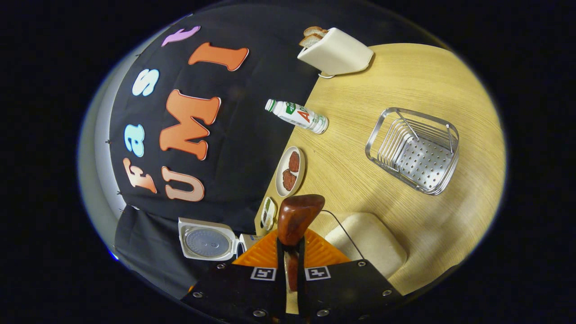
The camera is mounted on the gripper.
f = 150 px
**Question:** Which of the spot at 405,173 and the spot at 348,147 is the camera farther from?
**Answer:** The spot at 348,147

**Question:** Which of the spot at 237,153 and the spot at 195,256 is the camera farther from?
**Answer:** The spot at 237,153

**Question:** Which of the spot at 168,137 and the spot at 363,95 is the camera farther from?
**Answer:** The spot at 168,137

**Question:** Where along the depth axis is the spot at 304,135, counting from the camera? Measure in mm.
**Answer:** 557 mm

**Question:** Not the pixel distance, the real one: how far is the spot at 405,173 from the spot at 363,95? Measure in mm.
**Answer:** 251 mm

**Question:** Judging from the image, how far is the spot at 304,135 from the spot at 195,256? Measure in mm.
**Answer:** 722 mm

